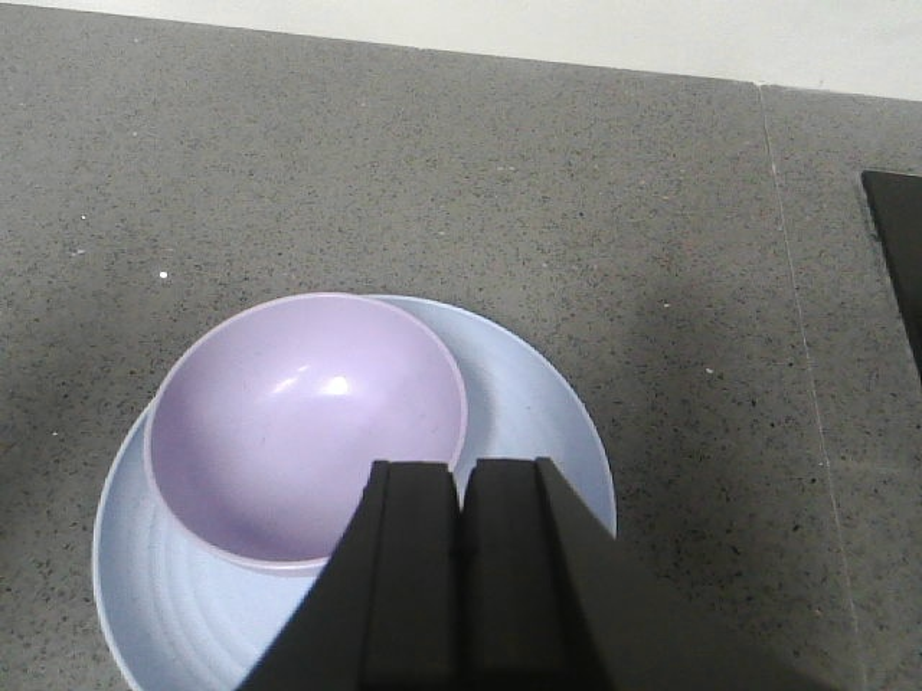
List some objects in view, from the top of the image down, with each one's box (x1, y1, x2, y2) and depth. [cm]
pink bowl: [144, 294, 467, 574], 34.1 cm
light blue plate: [92, 297, 615, 691], 29.8 cm

